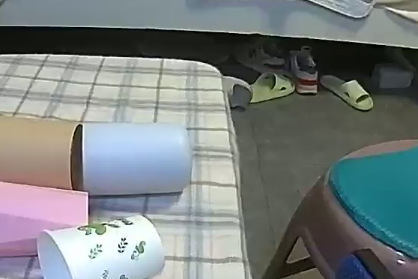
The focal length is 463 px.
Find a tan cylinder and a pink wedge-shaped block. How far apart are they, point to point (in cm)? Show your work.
Tan cylinder: at (30, 153), depth ~ 40.1 cm
Pink wedge-shaped block: at (26, 215), depth ~ 35.7 cm
Difference across the image ~ 4.7 cm
Depth difference = 40.1 - 35.7 = 4.4 cm
Distance = sqrt(difference across the image**2 + depth difference**2) = sqrt(4.7**2 + 4.4**2) = 6.4 cm
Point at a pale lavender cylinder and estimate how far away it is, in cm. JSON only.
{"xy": [138, 159], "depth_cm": 42.4}
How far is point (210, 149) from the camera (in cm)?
52.9
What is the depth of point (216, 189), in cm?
46.5
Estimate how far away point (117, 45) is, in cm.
178.4
